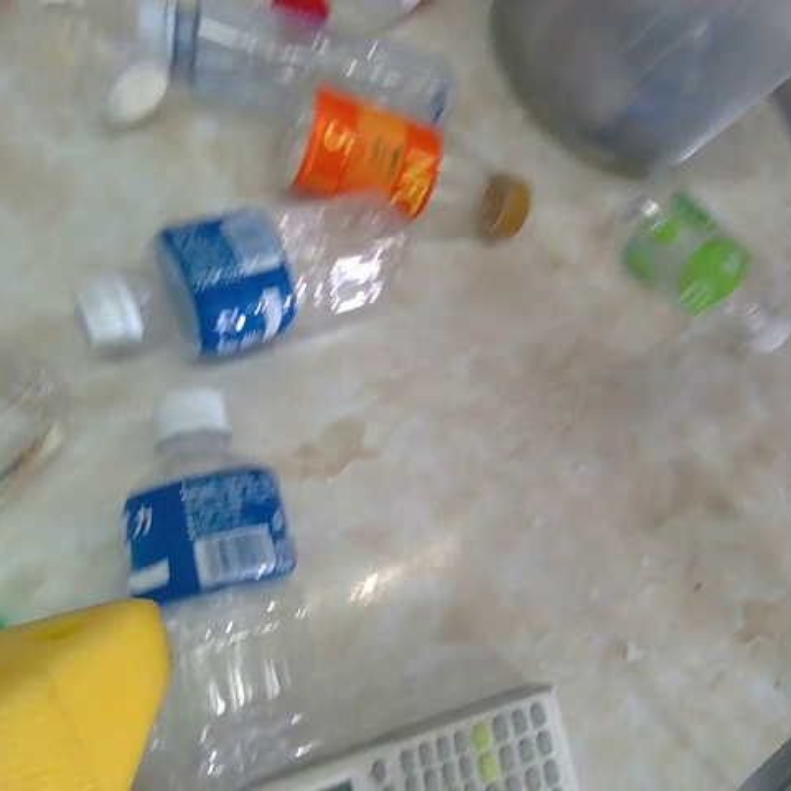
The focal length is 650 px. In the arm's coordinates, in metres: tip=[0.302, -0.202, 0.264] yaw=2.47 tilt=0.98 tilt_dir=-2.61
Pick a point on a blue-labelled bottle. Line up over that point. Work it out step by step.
Blue-labelled bottle: at (208, 536)
Going straight down, the gripper lands at: (233, 675)
Gap right in the image ≈ -0.026 m
Gap up in the image ≈ 0.048 m
Image right, in the arm's axes = (cos(yaw), sin(yaw)) = (cos(2.47), sin(2.47)) = (-0.783, 0.622)
Image up, in the arm's axes = (-sin(yaw), cos(yaw)) = (-0.622, -0.783)
Move = gap right · image right + gap up · image up = -0.026 · (-0.783, 0.622) + 0.048 · (-0.622, -0.783) = (-0.009, -0.054) m
Goal = tip + move = (0.302, -0.202) + (-0.009, -0.054) = (0.293, -0.256) m
Length of the move = √((-0.009)² + (-0.054)²) = 0.055 m
Already lined up (within 0.02 m)? 0.055 ≥ 0.02, so no
